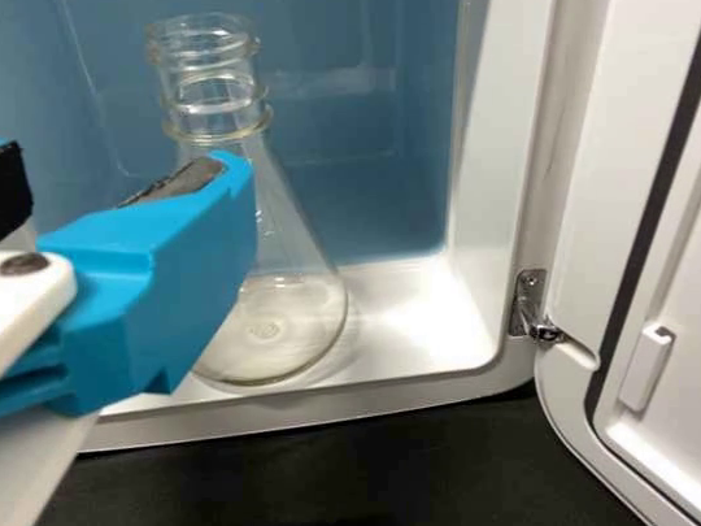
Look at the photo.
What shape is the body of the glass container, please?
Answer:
Conical, narrowing towards the neck.
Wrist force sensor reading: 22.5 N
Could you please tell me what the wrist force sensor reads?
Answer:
The wrist force sensor reads 22.5 N.
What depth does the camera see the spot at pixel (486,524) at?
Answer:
~22.0 centimeters
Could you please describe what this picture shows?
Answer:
A blue and white gripper is in front of a clear glass flask standing inside a small white compartment with a blue back wall and its door open.
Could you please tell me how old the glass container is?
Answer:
I can't tell from the photo.
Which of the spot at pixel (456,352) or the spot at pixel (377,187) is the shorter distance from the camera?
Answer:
The spot at pixel (456,352)
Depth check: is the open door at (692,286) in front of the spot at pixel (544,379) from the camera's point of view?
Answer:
Yes
